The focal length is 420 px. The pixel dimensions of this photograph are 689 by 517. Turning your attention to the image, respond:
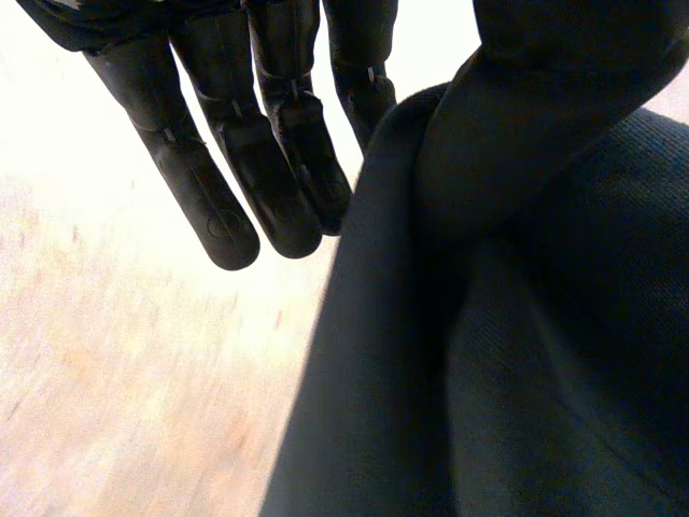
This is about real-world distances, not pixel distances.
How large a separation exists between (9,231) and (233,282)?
0.971 ft

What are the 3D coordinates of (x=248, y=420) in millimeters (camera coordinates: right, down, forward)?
(-111, 181, 480)

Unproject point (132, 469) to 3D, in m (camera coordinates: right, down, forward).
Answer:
(-0.228, 0.222, 0.449)

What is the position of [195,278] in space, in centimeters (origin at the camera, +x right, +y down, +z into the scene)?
(-19.1, 2.1, 53.8)

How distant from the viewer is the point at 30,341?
0.49 m

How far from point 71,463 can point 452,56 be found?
81.3 cm

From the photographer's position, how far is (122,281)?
528mm

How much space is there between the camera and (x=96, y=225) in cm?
55.4

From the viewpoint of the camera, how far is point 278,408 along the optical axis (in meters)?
0.49

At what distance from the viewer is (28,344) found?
488mm

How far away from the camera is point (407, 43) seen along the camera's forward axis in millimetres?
749

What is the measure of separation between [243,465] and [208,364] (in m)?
0.12

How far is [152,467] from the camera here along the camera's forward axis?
1.482 ft

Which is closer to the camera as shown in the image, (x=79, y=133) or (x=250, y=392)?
(x=250, y=392)

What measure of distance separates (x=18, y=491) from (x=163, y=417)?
0.15 metres

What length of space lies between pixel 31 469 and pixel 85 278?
21.4 centimetres

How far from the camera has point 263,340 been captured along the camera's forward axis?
51.7cm

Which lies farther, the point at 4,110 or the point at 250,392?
the point at 4,110

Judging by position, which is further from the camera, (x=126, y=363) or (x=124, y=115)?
(x=124, y=115)

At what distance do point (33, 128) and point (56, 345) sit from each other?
32.9cm

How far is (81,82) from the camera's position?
2.108 feet
